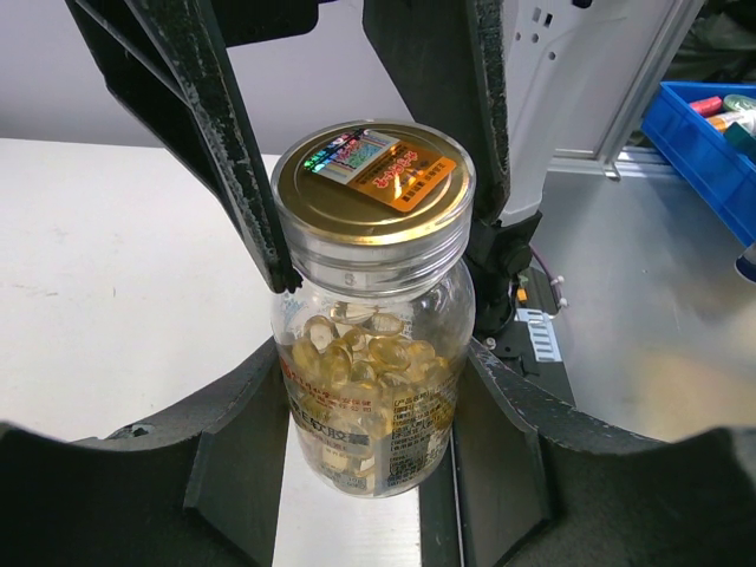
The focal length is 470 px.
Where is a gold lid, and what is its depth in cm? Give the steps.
Pixel: (324, 207)
Opposite edges: (273, 183), (474, 183)
Apparent span = 474 − 273 = 201 px
Physical span ≈ 3.9 cm
Depth = focal length × physical span ÷ apparent span = 470 × 3.9 ÷ 201 = 9.1 cm
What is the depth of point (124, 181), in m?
0.654
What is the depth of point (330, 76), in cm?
68.9
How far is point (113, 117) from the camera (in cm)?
74.0
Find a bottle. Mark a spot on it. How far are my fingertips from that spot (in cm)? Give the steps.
Where the fingertips would meet: pixel (375, 344), depth ≈ 14.9 cm
Bottle: pixel (373, 195), depth ≈ 8.6 cm
Forward = object depth − fingertip depth = 8.6 − 14.9 = -6.3 cm
Right of the fingertips ≈ 0.0 cm
Down from the fingertips ≈ -3.5 cm
Total distance = √(forward² + right² + down²) = √((-6.3)² + 0.0² + (-3.5)²) = 7.2 cm
